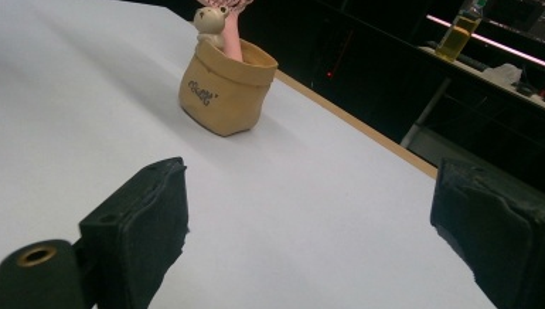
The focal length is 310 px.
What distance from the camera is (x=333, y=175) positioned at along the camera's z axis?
313mm

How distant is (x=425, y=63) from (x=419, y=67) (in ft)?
1.793

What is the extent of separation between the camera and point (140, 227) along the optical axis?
6.7 cm

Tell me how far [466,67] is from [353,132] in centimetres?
90.8

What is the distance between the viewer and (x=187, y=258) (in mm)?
180

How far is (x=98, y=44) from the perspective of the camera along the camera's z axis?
0.377 m

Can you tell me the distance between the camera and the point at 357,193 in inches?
11.78

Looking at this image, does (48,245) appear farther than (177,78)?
No

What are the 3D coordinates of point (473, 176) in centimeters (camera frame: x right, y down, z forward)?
(5.2, 0.6, 7.8)

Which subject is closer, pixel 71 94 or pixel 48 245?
pixel 48 245

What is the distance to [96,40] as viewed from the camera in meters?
0.385

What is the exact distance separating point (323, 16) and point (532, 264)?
1220 millimetres

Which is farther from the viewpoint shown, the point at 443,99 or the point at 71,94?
the point at 443,99

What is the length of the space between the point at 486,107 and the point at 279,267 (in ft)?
5.396

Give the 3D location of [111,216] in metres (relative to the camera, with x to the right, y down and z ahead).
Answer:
(-0.033, 0.013, 0.065)

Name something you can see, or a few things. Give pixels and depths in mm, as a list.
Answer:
- bottle [459,36]: 1076 mm
- pink hairbrush [225,4]: 299 mm
- tan cup [225,87]: 274 mm

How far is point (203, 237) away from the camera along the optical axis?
19.6 centimetres

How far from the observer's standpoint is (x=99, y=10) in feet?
1.557
